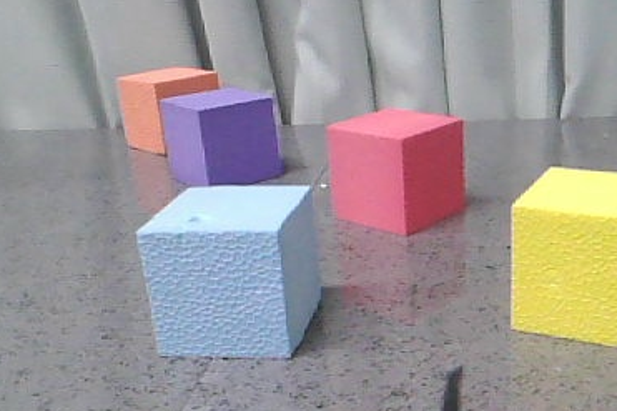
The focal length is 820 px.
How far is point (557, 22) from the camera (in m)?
0.744
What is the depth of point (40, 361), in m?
0.363
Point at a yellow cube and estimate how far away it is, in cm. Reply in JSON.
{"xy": [592, 232], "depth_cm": 33.6}
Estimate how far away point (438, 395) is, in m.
0.322
